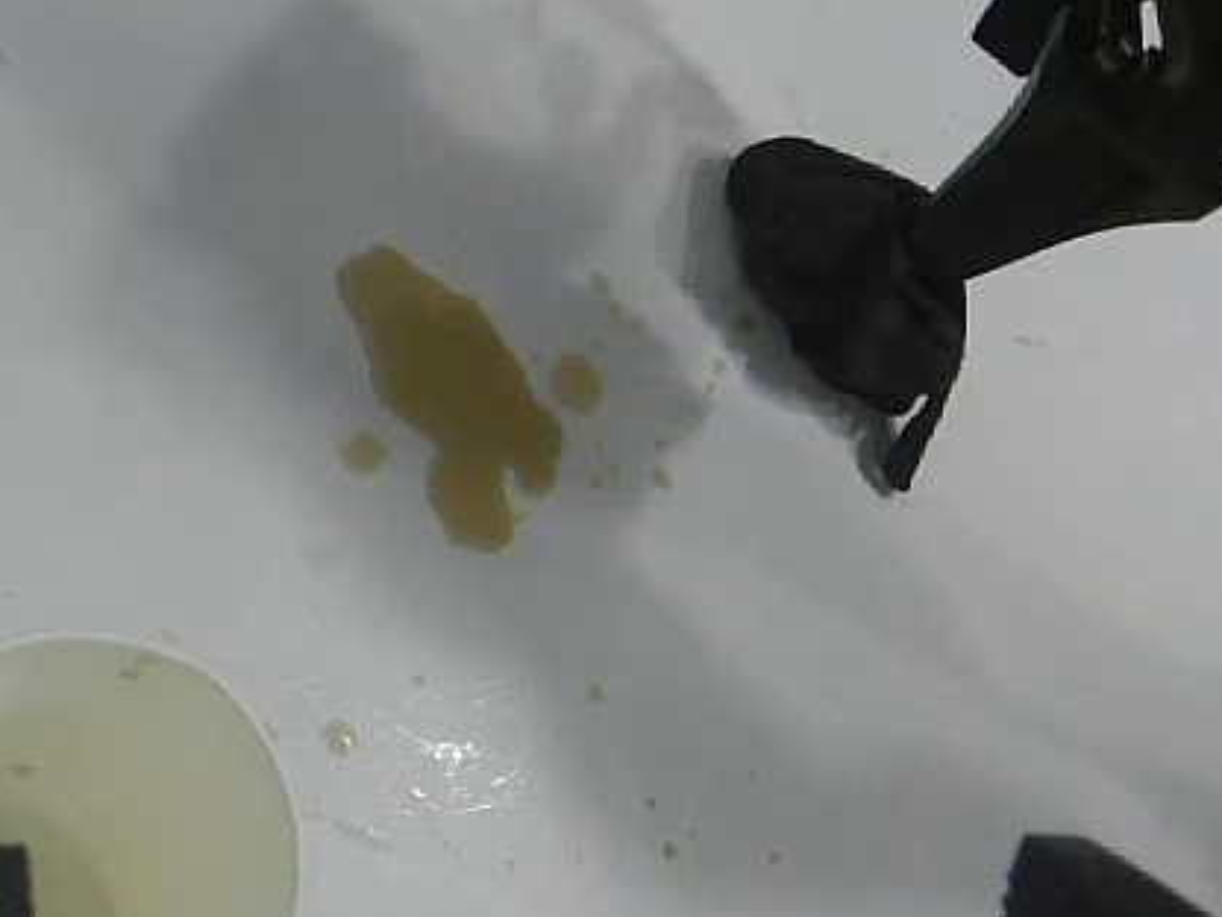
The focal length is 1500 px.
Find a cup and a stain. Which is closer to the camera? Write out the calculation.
Cup: pixel (98, 753), depth ≈ 26.3 cm
Stain: pixel (445, 365), depth ≈ 39.3 cm
Compare the depths: 26.3 < 39.3
Closer: cup
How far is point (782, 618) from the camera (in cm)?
42.3
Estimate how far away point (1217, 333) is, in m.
0.589
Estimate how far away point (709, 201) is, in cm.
46.6
